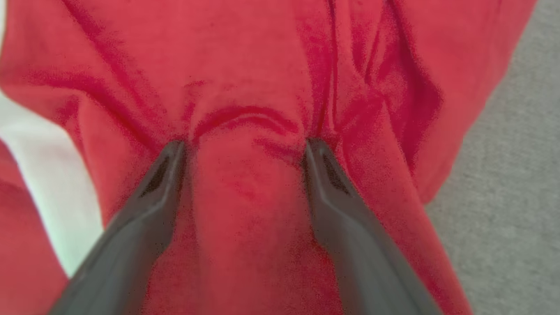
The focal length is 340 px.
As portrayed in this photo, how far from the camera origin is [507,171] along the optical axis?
0.343 feet

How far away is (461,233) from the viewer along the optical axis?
9.9 cm

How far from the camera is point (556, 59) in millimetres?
116

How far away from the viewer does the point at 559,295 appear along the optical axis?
0.325 ft

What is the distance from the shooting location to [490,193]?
10.3cm

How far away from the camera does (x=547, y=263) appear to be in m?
0.100

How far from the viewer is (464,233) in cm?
9.9

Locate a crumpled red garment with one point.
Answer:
(226,14)

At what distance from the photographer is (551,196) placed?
104mm
